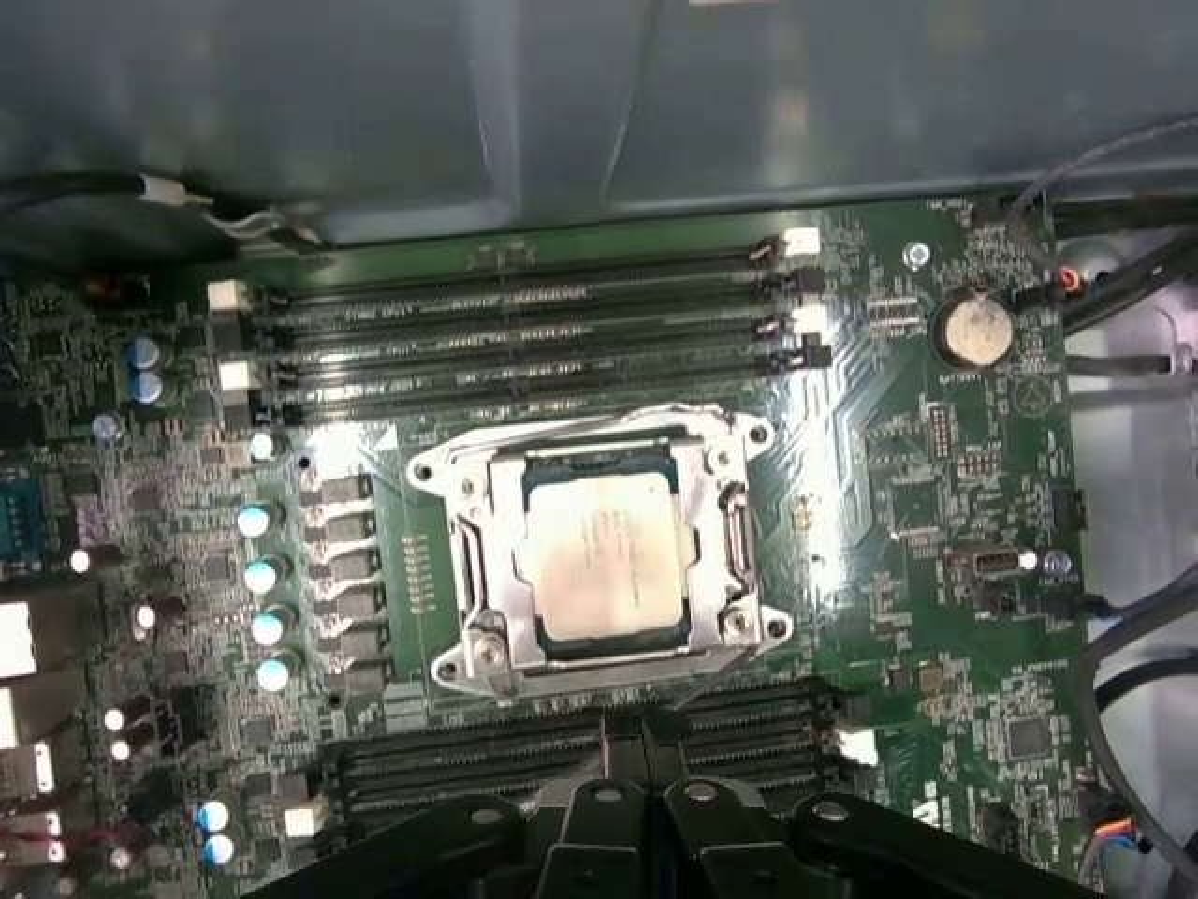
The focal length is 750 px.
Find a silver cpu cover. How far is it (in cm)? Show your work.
Pixel: (605, 566)
Edges: (455, 570), (752, 532)
Size in the image = sqrt((752 - 455)^2 + (570 - 532)^2) = 299 px
True size: about 8.2 cm
Distance = focal length * true size / size in the image = 750 * 8.2 / 299 = 20.6 cm
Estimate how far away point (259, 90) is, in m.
0.12
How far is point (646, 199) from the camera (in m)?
0.20
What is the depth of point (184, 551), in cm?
20.0
